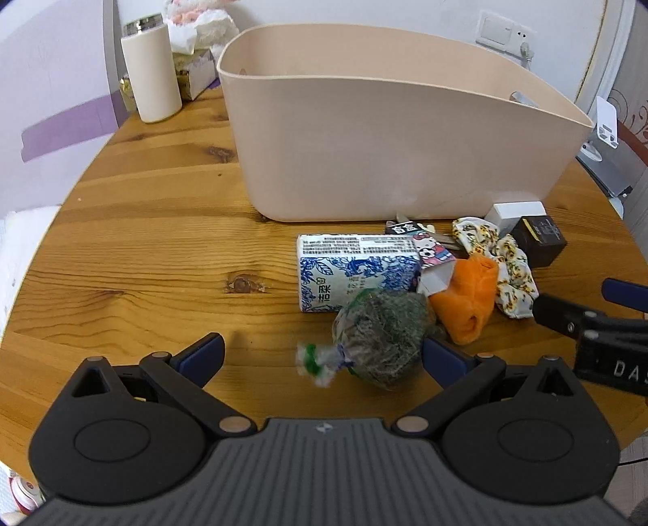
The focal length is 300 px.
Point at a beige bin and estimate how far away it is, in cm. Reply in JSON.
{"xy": [354, 123], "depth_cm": 14.6}
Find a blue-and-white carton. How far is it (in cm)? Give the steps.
Position in the image: (338, 265)
Edges: (299, 273), (419, 270)
Size in pixels = √((419 - 299)² + (273 - 270)²) = 120 px
Actual size ≈ 6.7 cm
Distance = focal length × actual size / size in pixels = 300 × 6.7 / 120 = 16.8 cm
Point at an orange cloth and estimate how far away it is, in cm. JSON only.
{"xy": [464, 307], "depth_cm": 16.2}
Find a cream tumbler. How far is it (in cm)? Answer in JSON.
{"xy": [145, 41], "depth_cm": 23.6}
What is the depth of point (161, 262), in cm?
20.1
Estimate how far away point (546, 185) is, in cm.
20.1
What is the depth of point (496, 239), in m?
0.201
